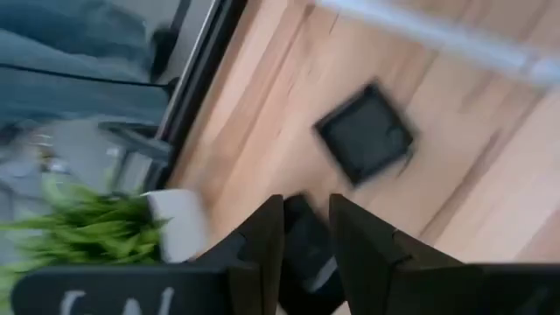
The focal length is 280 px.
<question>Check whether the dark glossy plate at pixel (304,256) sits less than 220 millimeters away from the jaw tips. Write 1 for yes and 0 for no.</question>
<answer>1</answer>
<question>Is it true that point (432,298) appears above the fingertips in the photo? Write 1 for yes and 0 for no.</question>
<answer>0</answer>
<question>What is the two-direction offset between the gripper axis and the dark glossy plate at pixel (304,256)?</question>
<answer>7 millimeters right and 93 millimeters down</answer>
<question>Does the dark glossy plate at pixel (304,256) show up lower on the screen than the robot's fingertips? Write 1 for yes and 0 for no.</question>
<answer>1</answer>
